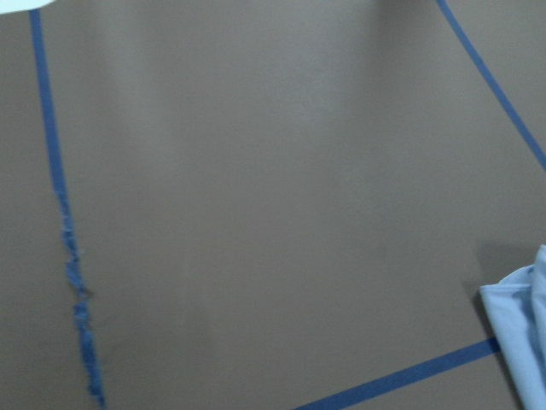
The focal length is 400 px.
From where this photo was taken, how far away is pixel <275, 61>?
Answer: About 37.8 cm
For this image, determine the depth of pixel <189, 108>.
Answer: About 35.2 cm
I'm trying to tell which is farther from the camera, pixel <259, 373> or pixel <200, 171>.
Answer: Pixel <200, 171>
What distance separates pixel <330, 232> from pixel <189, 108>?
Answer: About 16.5 cm
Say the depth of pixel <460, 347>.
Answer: About 28.3 cm
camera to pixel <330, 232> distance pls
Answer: About 31.4 cm
